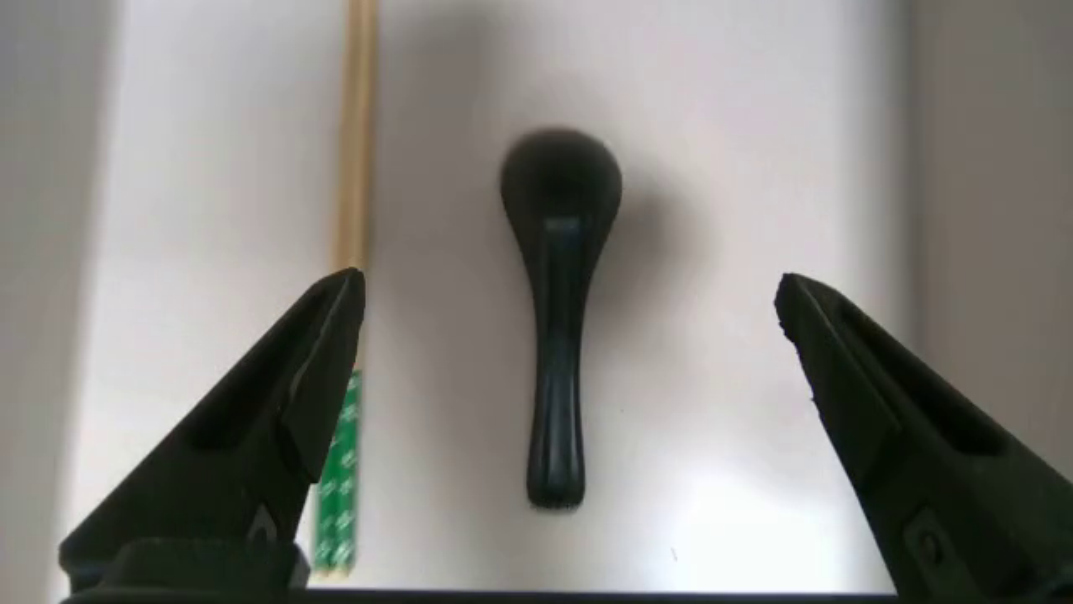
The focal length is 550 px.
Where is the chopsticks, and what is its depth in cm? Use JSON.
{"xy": [354, 185], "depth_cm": 21.1}
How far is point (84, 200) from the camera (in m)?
0.207
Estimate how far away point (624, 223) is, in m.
0.212
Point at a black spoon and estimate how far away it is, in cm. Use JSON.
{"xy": [562, 336], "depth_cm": 19.5}
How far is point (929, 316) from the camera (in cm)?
20.4
